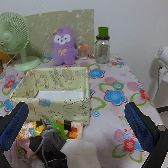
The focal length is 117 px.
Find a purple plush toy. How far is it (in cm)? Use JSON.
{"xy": [63, 46], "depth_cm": 59.1}
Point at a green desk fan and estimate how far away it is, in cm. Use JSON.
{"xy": [11, 38], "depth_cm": 46.2}
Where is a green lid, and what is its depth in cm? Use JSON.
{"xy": [103, 32], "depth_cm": 53.3}
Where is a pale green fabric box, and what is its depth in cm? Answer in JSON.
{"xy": [54, 91], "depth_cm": 39.8}
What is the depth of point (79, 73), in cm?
36.8
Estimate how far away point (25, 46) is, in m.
0.525
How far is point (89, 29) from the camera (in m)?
0.659
